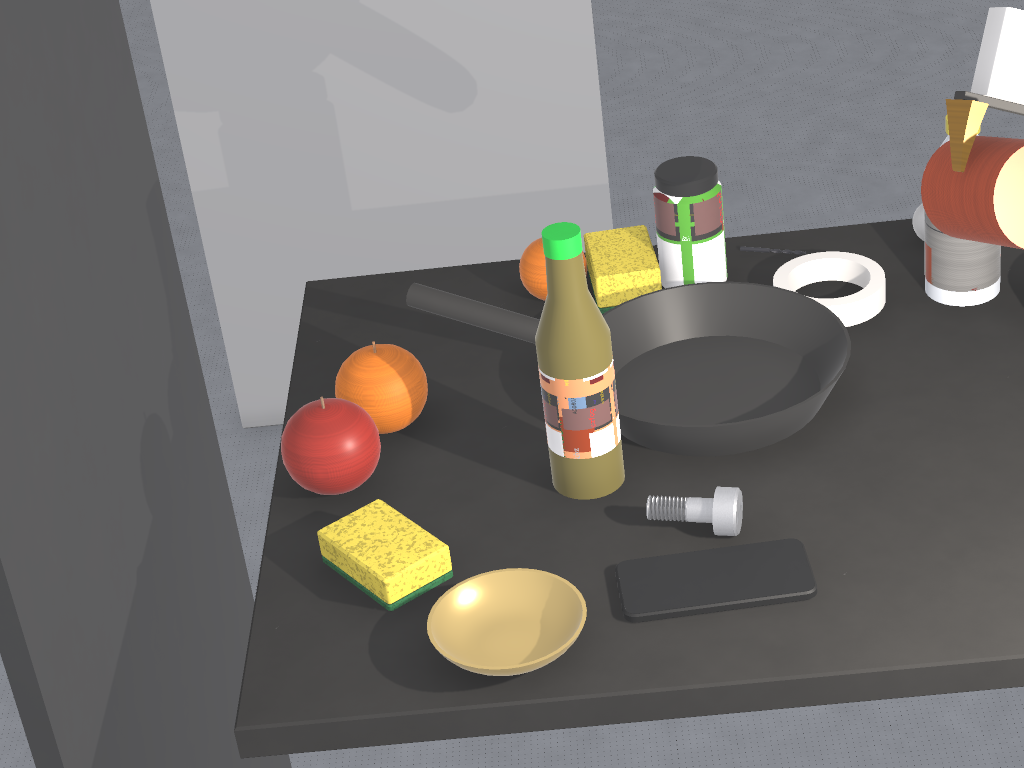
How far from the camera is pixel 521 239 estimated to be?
3310 millimetres

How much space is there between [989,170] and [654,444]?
0.443m

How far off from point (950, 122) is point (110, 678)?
2.557ft

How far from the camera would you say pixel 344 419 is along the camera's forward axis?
5.472ft

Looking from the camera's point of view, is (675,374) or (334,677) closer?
(334,677)

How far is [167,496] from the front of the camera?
74.20 inches

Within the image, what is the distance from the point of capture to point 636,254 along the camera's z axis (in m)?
1.920

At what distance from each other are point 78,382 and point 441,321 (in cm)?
42.7

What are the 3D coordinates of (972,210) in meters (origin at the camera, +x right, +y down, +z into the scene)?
(0.310, -0.117, 1.368)

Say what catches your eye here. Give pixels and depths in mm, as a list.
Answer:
- bottle [577, 375]: 1595 mm

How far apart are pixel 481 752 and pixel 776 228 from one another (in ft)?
4.971

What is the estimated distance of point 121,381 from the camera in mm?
1754

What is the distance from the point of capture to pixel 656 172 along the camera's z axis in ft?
6.164

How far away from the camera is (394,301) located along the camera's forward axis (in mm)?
1977

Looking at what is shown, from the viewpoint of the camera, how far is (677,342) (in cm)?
184.4

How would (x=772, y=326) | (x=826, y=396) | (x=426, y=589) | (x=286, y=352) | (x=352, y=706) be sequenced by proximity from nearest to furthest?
1. (x=352, y=706)
2. (x=426, y=589)
3. (x=826, y=396)
4. (x=772, y=326)
5. (x=286, y=352)

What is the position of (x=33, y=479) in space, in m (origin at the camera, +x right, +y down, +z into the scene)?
(-0.344, 0.069, 1.464)

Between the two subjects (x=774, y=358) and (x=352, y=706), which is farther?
(x=774, y=358)
